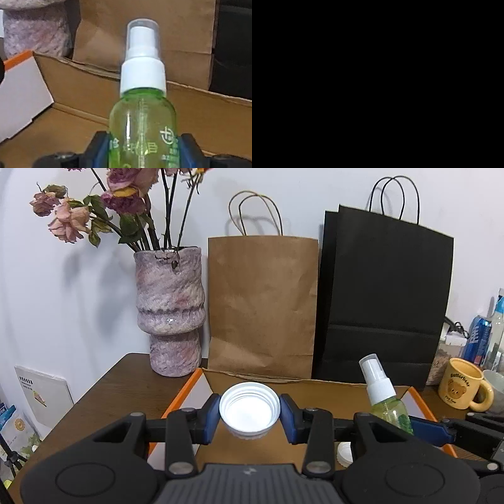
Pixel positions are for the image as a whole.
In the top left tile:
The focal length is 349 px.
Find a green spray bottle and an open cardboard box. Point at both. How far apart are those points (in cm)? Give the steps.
Green spray bottle: at (144, 151), depth ≈ 12.6 cm
Open cardboard box: at (190, 109), depth ≈ 32.0 cm
Gap in the image plane ≈ 4.5 cm
Depth gap = 32.0 − 12.6 = 19.4 cm
Total distance = √(gap in the image plane² + depth gap²) = √(4.5² + 19.4²) = 19.9 cm
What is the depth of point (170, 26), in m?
0.431
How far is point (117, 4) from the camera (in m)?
0.460
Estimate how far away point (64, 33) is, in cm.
51.6
